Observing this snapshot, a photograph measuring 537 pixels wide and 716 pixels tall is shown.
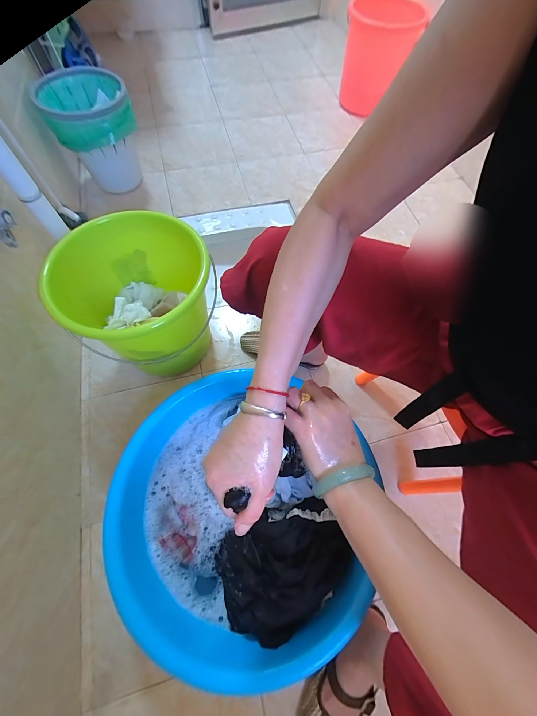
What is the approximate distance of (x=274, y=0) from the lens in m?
1.532

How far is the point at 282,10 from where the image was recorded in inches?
63.05

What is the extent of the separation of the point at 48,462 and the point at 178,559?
32.7cm

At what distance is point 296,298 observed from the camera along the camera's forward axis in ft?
0.880

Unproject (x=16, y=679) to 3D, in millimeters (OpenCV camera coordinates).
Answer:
(-367, 469, 400)

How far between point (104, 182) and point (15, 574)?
3.791ft

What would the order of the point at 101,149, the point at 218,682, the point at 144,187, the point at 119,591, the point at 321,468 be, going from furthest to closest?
the point at 144,187 → the point at 101,149 → the point at 119,591 → the point at 218,682 → the point at 321,468

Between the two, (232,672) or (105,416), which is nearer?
(232,672)

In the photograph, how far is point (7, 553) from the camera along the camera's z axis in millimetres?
438

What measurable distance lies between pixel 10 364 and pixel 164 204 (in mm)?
837

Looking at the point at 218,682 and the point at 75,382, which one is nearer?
the point at 218,682

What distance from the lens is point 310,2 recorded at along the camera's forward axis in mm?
1717

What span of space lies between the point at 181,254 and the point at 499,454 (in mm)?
771

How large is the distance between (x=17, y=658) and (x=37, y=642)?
1.67 inches

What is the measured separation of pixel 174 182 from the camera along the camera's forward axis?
107.3cm

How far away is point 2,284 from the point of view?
54.8cm

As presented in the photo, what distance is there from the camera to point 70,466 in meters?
0.618

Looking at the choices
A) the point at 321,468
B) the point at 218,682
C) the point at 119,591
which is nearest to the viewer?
the point at 321,468

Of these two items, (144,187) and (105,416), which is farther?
(144,187)

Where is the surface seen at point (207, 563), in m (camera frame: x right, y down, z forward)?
(-0.117, 0.394, 0.526)

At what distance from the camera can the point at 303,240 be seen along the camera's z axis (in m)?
0.282

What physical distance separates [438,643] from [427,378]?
1.322 feet

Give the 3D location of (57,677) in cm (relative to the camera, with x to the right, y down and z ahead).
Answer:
(-36.0, 54.4, 46.7)
